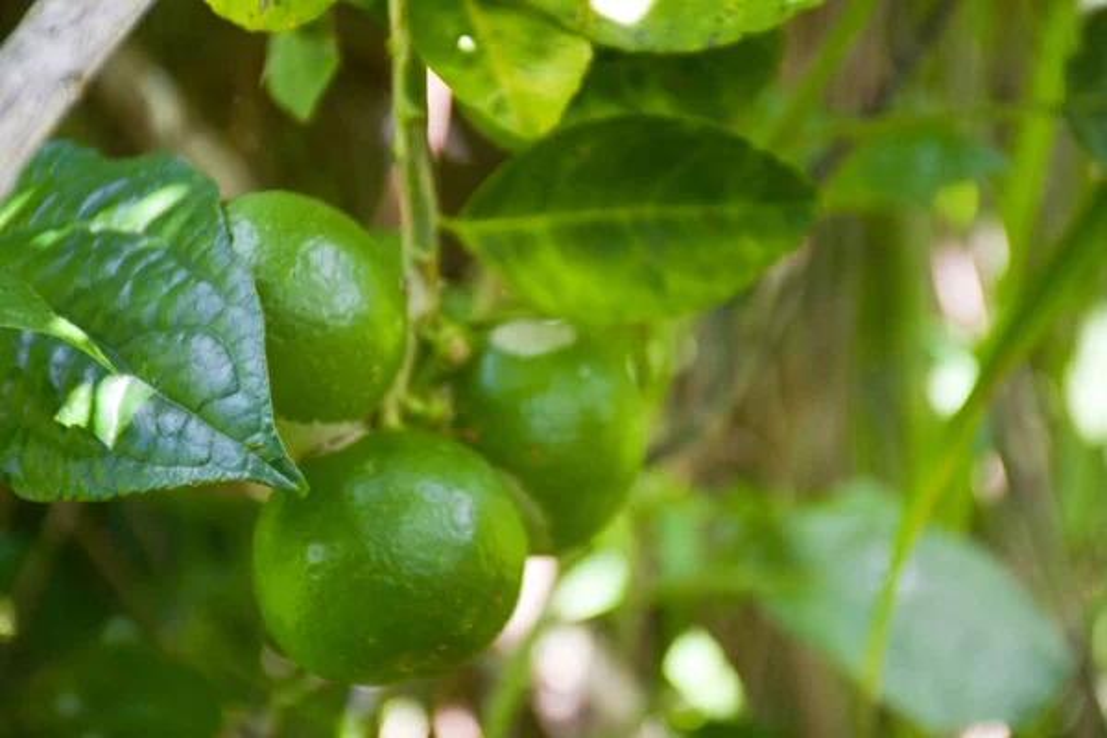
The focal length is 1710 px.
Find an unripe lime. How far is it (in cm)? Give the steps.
Pixel: (390, 559)
Endpoints: (262, 615), (513, 504)
Span in pixels = sqrt((513 - 262)^2 + (615 - 504)^2) = 274 px
Physical span ≈ 4.4 cm
Distance from the camera = focal length * physical span / span in pixels = 1710 * 4.4 / 274 = 27.5 cm
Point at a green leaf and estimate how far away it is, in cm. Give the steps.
Pixel: (635, 218)
Endpoints: (454, 229), (812, 207)
Span in pixels = sqrt((812 - 454)^2 + (229 - 207)^2) = 359 px
Physical span ≈ 6.5 cm
Distance from the camera = focal length * physical span / span in pixels = 1710 * 6.5 / 359 = 31.0 cm
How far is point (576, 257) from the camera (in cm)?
31.5
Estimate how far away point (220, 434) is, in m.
0.230
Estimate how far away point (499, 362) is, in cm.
31.1
